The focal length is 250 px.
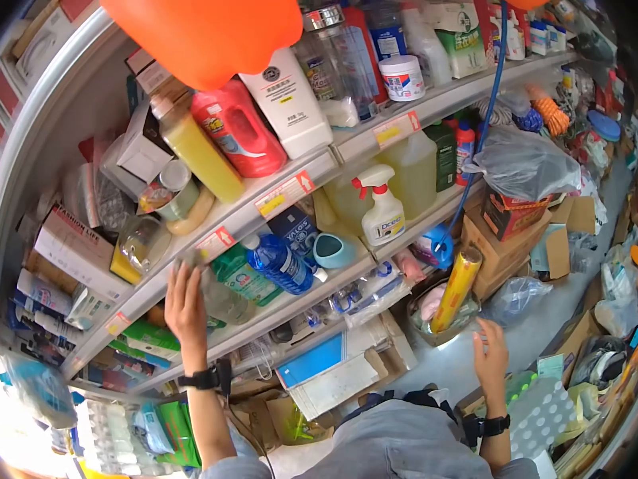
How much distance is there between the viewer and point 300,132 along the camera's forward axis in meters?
0.341

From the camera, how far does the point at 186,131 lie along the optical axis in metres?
0.284

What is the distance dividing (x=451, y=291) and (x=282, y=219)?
68.7 centimetres

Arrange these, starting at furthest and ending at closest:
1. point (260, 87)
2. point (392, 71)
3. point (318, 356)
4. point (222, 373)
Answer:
1. point (318, 356)
2. point (222, 373)
3. point (392, 71)
4. point (260, 87)

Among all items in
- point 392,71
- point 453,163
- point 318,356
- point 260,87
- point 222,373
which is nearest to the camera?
point 260,87

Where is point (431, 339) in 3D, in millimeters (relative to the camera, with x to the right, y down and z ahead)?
(569, 497, 1060)

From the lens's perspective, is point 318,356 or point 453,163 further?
point 318,356

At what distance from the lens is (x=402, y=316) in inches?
53.86

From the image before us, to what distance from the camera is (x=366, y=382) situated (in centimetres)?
83.3

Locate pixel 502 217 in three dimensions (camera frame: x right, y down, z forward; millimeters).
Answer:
(547, -69, 577)

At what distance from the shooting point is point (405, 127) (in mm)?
375

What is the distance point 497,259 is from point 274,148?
0.762m

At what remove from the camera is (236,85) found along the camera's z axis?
0.865 ft

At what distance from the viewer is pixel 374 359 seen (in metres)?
0.911

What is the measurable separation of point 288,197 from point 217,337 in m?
0.524

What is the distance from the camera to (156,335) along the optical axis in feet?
1.660

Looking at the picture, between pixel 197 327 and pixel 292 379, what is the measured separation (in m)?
0.742

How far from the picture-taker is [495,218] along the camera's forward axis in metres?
0.630

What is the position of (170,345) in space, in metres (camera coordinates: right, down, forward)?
(-0.430, 0.305, 0.567)

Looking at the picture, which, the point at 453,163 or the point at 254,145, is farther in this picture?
the point at 453,163

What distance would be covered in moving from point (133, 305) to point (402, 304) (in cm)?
132.1

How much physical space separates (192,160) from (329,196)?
429 mm
